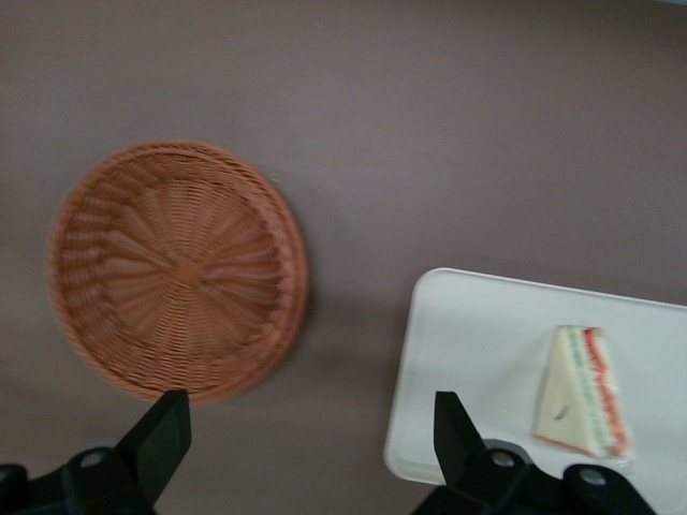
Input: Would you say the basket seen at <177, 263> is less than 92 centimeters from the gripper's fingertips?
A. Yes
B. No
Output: A
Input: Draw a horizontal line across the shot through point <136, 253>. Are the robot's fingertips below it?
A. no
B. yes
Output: B
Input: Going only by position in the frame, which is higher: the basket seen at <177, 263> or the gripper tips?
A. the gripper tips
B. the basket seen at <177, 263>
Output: B
